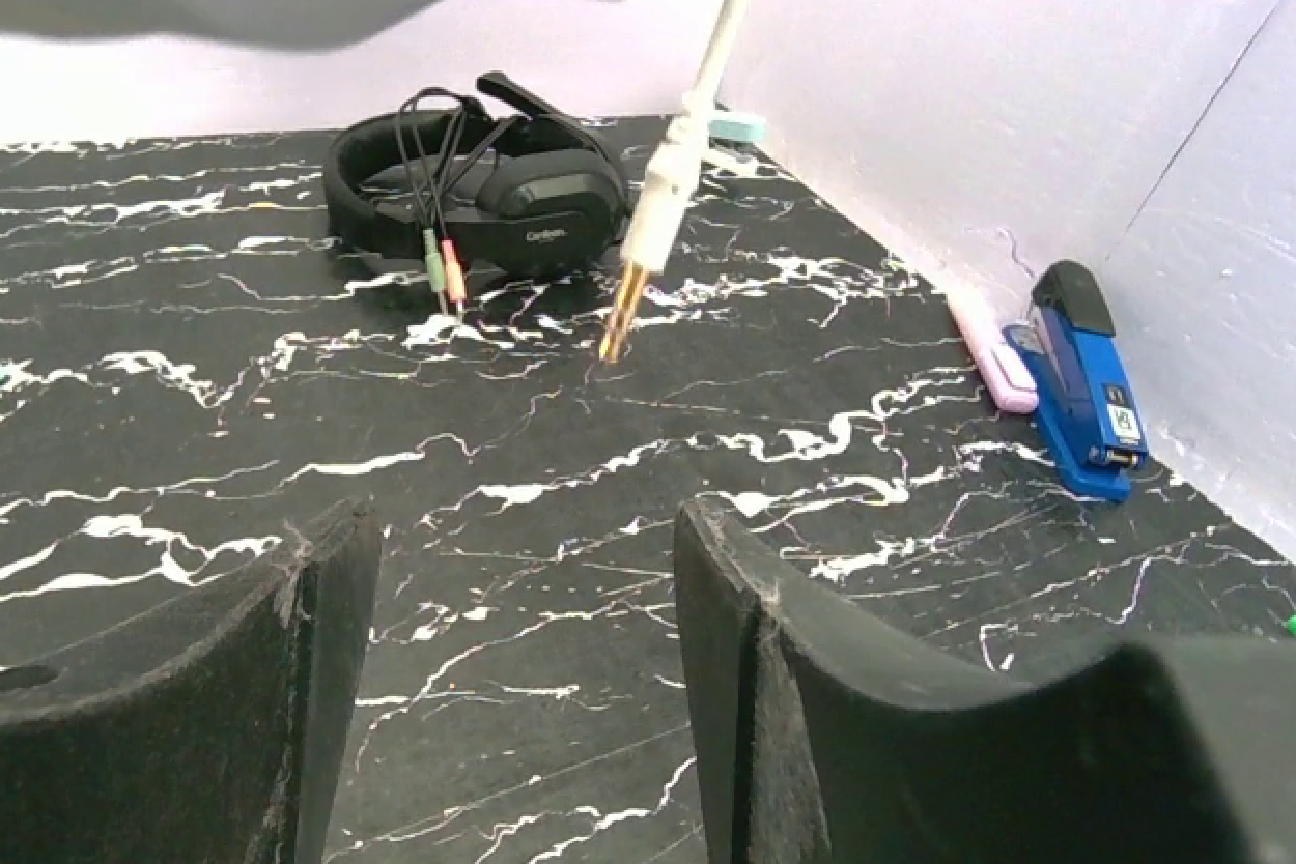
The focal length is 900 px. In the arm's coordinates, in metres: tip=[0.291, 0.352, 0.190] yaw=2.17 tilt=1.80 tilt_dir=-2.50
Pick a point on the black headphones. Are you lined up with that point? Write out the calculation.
Black headphones: at (538, 228)
Going straight down, the gripper lands: below the picture
Error right in the picture ≈ 0.013 m
Error up in the picture ≈ 0.350 m
Picture right, in the arm's axes = (cos(yaw), sin(yaw)) = (cos(2.17), sin(2.17)) = (-0.564, 0.826)
Picture up, in the arm's axes = (-sin(yaw), cos(yaw)) = (-0.826, -0.564)
Move = error right * picture right + error up * picture up = 0.013 * (-0.564, 0.826) + 0.350 * (-0.826, -0.564) = (-0.296, -0.187) m
New position = tip + move = (0.291, 0.352) + (-0.296, -0.187) = (-0.005, 0.165) m
Distance to move = sqrt((-0.296)^2 + (-0.187)^2) = 0.350 m
Lined up (within 0.02 m)? 0.350 >= 0.02, so no
